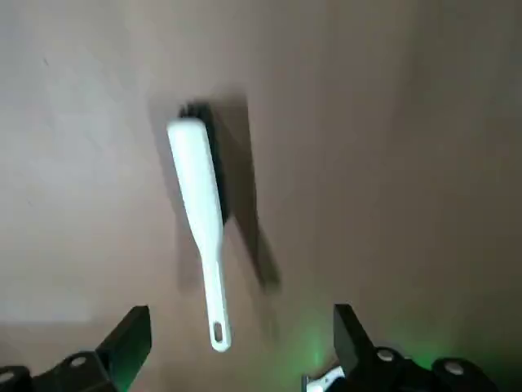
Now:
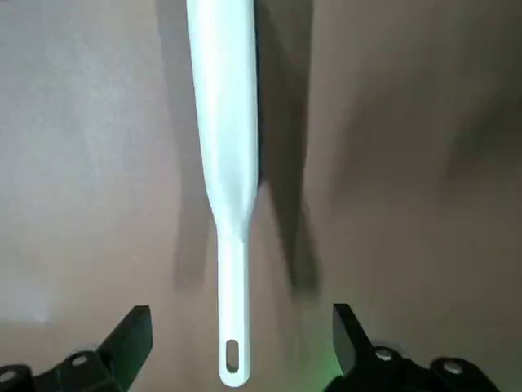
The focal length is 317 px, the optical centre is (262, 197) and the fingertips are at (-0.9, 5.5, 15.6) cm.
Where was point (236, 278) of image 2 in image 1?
[215, 284]
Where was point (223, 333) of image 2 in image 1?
[211, 318]
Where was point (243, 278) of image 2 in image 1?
[220, 284]
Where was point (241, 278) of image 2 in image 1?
[218, 284]
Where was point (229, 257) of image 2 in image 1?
[209, 272]
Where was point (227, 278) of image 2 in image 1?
[209, 285]
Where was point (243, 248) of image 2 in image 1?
[218, 266]
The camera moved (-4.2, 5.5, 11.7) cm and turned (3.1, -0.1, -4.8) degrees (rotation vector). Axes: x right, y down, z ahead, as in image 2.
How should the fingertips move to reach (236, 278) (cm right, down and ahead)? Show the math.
Same point in image 1: (215, 284)
Lens distortion: small
Corrected for the turn = (215, 284) rotated by (-3.1, 0.1, 4.8) degrees = (207, 298)
Disparity in x = 207 - 236 = -29 px
Pixels from centre = 207 - 262 = -55 px
Depth = (focal length * move right - pixels from centre * move ahead) / disparity = (317 * (-4.2) - (-55) * 11.7) / (-29) = (-1331.4 - (-643.5)) / (-29) = -687.9 / (-29) = 23.7 cm
Right of the camera = (x - centre x) * depth / focal length = (236 - 262) * 23.7 / 317 = -1.9 cm
Down from the camera = (y - centre y) * depth / focal length = (278 - 197) * 23.7 / 317 = 6.1 cm
From the fingertips = (right, down, depth) - fingertips = (-1.9, 6.1, 23.7) - (-0.9, 5.5, 15.6) = (-1.0, 0.6, 8.1) cm
Is that point where the fingertips would close? no
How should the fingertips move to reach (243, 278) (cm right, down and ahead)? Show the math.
Same point in image 1: (220, 284)
Lens distortion: small
Corrected for the turn = (220, 284) rotated by (-3.1, 0.1, 4.8) degrees = (212, 299)
Disparity in x = 212 - 243 = -31 px
Pixels from centre = 212 - 262 = -50 px
Depth = (focal length * move right - pixels from centre * move ahead) / disparity = (317 * (-4.2) - (-50) * 11.7) / (-31) = (-1331.4 - (-585)) / (-31) = -746.4 / (-31) = 24.1 cm
Right of the camera = (x - centre x) * depth / focal length = (243 - 262) * 24.1 / 317 = -1.4 cm
Down from the camera = (y - centre y) * depth / focal length = (278 - 197) * 24.1 / 317 = 6.2 cm
From the fingertips = (right, down, depth) - fingertips = (-1.4, 6.2, 24.1) - (-0.9, 5.5, 15.6) = (-0.5, 0.7, 8.5) cm
Is that point where the fingertips would close? no
